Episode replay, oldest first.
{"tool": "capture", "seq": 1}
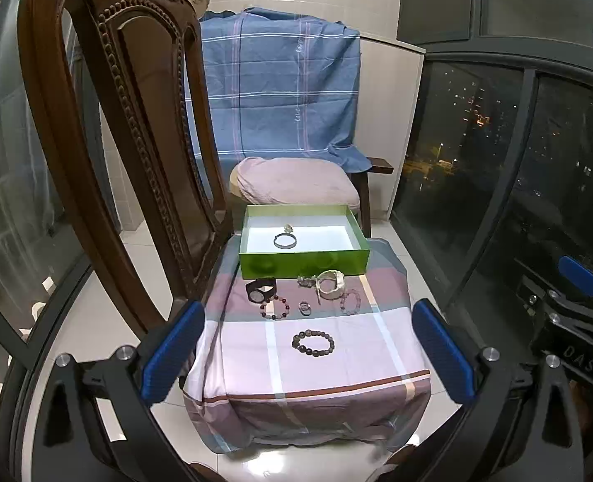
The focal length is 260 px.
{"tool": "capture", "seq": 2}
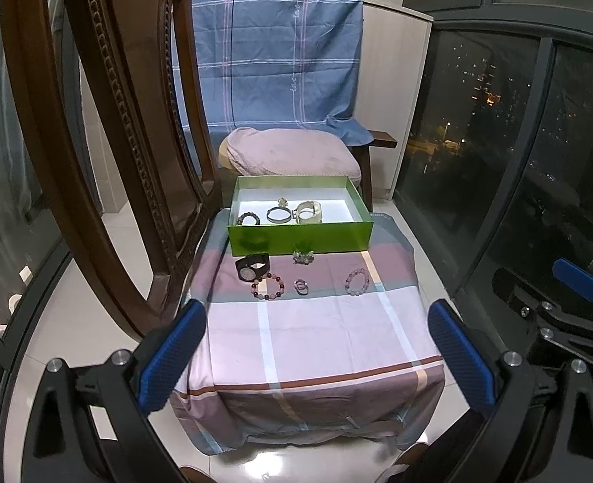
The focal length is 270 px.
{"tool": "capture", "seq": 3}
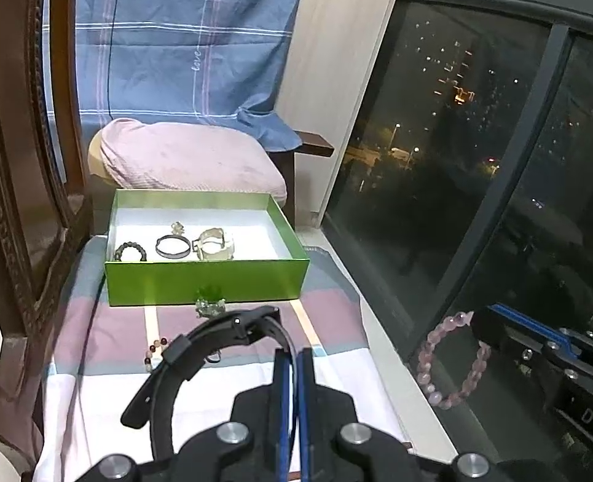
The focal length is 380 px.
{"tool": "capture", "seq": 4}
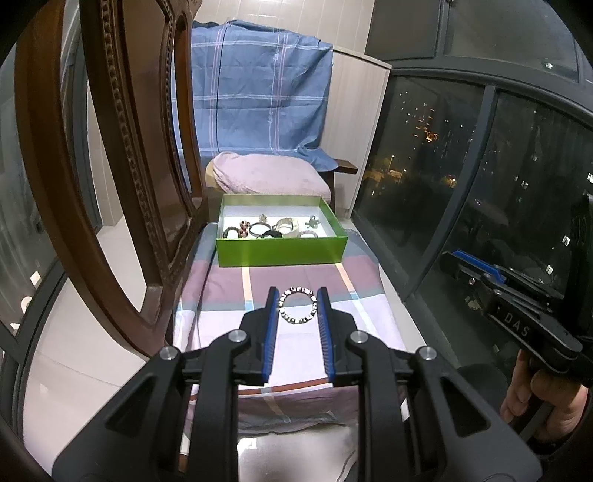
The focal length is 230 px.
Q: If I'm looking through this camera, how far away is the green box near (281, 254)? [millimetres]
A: 467mm from the camera.
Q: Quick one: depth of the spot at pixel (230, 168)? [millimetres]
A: It's 698mm away.
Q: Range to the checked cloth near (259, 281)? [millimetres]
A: Maybe 440mm.
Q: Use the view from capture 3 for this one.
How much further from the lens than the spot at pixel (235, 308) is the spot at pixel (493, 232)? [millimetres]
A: About 361mm.
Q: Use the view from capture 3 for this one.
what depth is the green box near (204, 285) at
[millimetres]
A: I'd say 485mm.
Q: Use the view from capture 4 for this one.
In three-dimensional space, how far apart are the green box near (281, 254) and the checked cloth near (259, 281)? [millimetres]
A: About 72mm apart.
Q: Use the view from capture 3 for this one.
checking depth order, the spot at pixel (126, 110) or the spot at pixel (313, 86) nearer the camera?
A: The spot at pixel (126, 110) is nearer.
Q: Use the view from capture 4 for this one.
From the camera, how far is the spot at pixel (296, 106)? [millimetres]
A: Depth: 1087mm.
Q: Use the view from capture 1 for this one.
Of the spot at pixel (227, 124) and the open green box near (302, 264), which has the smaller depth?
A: The open green box near (302, 264) is in front.
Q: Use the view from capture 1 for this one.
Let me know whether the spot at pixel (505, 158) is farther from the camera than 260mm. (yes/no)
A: Yes
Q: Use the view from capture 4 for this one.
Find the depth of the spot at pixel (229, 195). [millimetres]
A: The depth is 582mm.
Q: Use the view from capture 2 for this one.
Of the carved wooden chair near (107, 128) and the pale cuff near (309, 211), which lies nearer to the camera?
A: The carved wooden chair, I think.
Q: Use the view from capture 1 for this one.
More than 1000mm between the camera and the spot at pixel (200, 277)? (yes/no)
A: No
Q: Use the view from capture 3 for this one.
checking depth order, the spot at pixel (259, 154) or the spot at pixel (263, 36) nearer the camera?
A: The spot at pixel (259, 154) sits closer.
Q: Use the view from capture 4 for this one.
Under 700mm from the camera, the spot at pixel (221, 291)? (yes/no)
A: Yes
